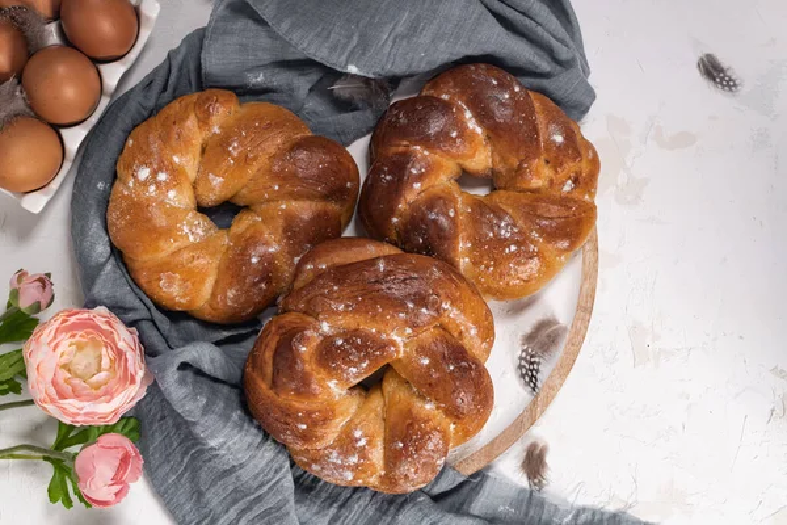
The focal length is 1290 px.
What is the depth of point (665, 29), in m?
0.843
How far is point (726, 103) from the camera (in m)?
0.842
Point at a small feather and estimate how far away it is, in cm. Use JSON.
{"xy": [539, 349], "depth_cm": 78.2}
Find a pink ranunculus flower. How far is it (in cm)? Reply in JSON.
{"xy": [85, 366], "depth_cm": 68.5}
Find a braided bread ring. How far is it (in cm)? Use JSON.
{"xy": [362, 340], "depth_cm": 70.4}
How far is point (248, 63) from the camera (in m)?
0.774
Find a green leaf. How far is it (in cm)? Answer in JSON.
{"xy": [93, 433], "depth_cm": 73.0}
